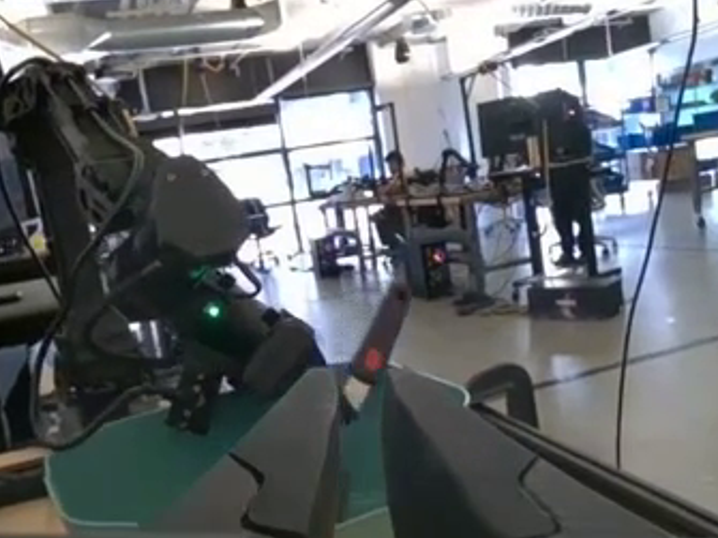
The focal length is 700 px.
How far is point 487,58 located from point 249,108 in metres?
1.952

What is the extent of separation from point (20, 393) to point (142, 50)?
430.5 cm

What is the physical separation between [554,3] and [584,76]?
2.057 ft

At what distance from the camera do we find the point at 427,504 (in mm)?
83

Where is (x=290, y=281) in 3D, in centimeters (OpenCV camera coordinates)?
(-55.1, 10.2, 545.0)

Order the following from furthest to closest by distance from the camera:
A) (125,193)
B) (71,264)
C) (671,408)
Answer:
1. (671,408)
2. (71,264)
3. (125,193)

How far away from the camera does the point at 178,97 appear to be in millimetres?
5371

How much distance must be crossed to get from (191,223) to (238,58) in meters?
5.355

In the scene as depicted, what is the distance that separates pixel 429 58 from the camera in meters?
5.658

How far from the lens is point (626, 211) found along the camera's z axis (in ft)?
17.609

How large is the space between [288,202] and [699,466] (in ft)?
12.327

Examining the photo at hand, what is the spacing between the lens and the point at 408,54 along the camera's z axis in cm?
562.6

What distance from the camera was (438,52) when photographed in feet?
18.581

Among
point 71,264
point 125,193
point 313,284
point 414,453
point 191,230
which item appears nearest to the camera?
point 414,453

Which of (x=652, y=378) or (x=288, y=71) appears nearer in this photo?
(x=652, y=378)

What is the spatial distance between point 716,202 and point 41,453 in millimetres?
5688

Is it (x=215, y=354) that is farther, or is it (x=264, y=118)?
(x=264, y=118)

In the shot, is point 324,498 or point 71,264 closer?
point 324,498

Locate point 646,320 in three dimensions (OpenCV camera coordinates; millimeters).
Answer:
(1521, 276, 3833)

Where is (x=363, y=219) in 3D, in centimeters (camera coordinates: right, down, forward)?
(1.9, -39.2, 558.8)

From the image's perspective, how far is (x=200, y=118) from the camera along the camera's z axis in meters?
5.379

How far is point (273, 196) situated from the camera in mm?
5454

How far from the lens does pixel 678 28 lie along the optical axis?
5.716 m
